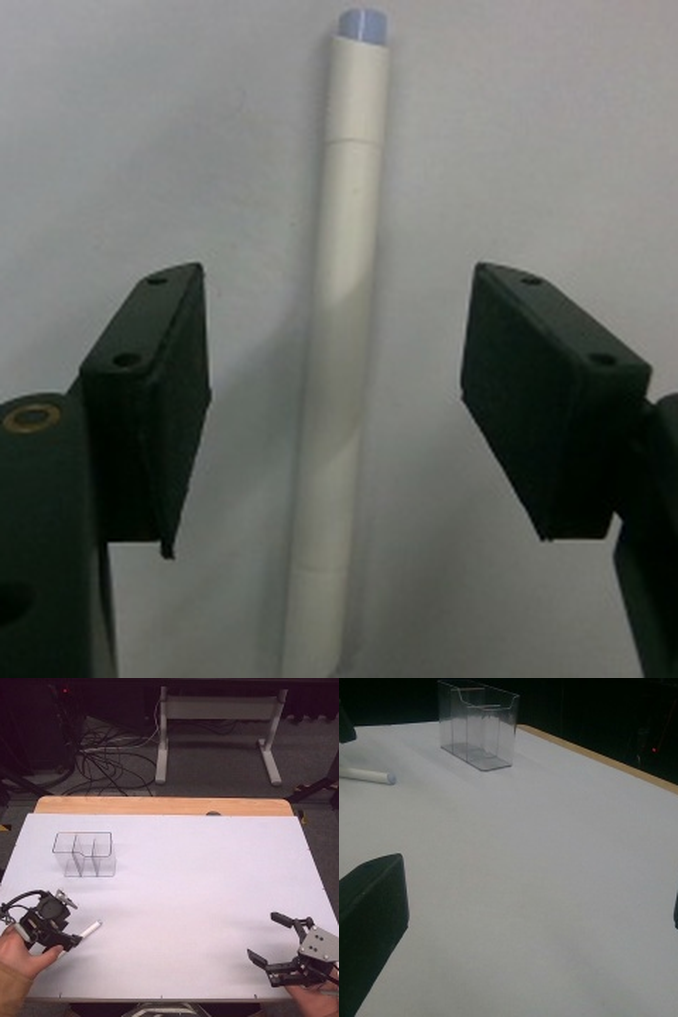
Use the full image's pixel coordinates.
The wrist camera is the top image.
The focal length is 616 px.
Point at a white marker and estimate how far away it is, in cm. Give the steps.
Location: (340, 354)
Opposite edges: (308, 341), (370, 346)
Size in the image = sqrt((370 - 308)^2 + (346 - 341)^2) = 62 px
True size: about 1.4 cm
Depth = focal length * true size / size in the image = 616 * 1.4 / 62 = 13.9 cm
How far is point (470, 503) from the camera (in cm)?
14.4
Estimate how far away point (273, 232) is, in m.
0.143
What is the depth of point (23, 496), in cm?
6.1
